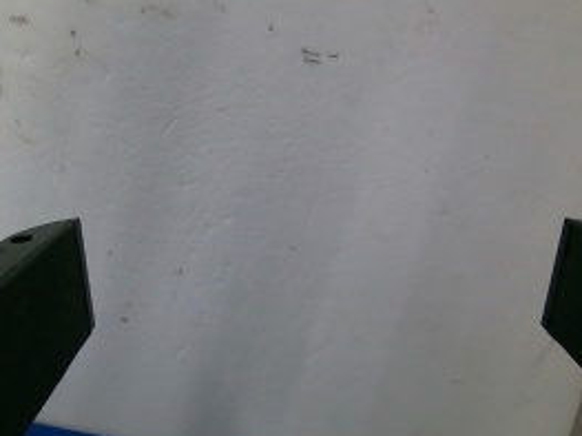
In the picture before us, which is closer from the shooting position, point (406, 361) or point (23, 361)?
point (23, 361)

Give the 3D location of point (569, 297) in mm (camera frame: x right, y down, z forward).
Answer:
(54, 16, 94)

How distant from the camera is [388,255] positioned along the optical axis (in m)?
0.22

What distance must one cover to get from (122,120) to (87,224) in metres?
0.05

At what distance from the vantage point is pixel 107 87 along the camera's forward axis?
20.7 cm

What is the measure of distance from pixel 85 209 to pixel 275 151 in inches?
3.50

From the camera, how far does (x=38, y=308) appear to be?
0.08 meters

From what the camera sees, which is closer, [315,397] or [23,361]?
[23,361]

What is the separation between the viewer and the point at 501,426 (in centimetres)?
23.1

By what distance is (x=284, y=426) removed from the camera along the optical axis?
226mm

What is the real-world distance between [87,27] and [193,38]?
0.150 ft

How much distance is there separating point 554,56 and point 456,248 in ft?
0.31

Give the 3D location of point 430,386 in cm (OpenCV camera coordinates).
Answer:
(6.6, 8.0, 22.8)

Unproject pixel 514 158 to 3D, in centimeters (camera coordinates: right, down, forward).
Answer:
(10.0, -2.7, 21.9)

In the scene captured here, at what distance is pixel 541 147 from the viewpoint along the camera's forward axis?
21.9cm

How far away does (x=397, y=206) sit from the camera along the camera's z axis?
219 millimetres

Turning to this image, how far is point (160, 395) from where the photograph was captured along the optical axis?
22.2 centimetres

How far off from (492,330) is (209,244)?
0.452ft

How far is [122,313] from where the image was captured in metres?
0.22

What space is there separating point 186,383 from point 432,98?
0.563 ft
